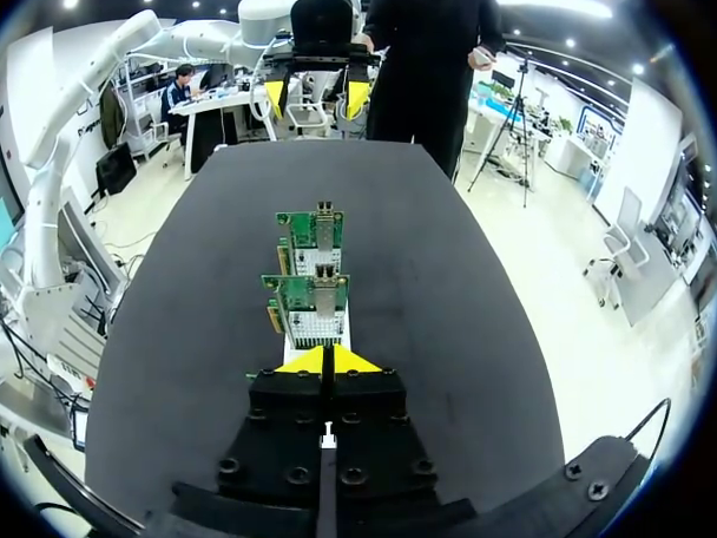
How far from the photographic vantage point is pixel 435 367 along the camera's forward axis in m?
0.281

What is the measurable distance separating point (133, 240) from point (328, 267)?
85.24 inches

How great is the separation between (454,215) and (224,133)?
91.97 inches

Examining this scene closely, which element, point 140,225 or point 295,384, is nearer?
point 295,384

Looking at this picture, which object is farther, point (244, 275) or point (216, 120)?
point (216, 120)

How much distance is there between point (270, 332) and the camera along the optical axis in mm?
297

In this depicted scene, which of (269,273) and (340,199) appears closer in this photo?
(269,273)

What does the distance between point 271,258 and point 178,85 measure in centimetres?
284.3

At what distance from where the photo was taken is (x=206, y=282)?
335 millimetres

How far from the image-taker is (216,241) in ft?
1.288

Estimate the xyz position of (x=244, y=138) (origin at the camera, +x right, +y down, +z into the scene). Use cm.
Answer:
(-129.9, -151.4, 239.0)

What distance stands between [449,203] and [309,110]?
2.180 m

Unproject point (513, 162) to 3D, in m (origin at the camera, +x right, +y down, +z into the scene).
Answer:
(2.223, -1.455, 2.784)

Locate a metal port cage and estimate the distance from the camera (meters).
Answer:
[324, 293], 0.184 meters

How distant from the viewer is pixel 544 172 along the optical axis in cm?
285.9

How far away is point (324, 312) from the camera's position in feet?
0.665

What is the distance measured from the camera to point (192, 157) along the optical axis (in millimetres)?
1885

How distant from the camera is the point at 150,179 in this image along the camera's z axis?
195.7 centimetres
